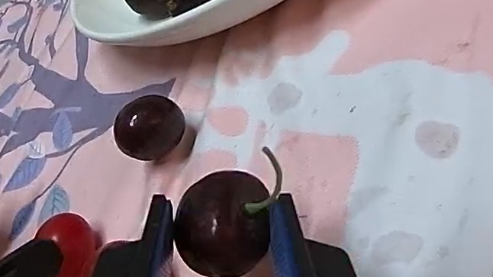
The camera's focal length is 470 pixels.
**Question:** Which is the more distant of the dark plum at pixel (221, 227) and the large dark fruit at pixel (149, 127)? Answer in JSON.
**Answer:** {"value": "large dark fruit"}

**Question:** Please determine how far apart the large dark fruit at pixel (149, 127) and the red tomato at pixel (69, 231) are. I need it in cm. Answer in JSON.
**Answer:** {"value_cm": 5.8}

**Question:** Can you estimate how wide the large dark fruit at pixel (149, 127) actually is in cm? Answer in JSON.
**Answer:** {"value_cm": 2.8}

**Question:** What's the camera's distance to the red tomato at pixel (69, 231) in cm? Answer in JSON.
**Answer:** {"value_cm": 18.7}

